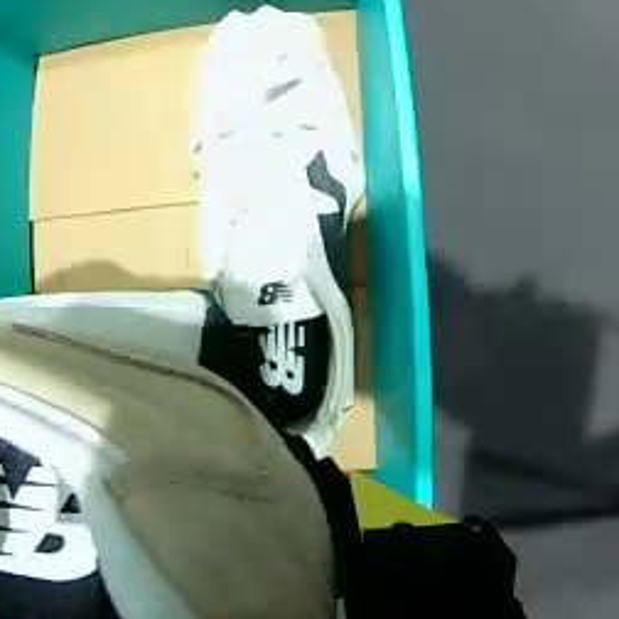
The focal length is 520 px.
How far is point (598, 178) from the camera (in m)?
0.372
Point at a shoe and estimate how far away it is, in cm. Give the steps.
Pixel: (278, 153)
Edge pixels: (203, 238), (347, 228)
Apparent span = √((347 − 203)² + (238 − 228)²) = 144 px
True span ≈ 8.5 cm
Depth = focal length × true span / apparent span = 520 × 8.5 / 144 = 30.7 cm
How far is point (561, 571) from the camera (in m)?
0.391
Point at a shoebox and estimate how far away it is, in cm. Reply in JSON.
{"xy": [55, 182], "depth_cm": 36.9}
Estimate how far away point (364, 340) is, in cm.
37.4
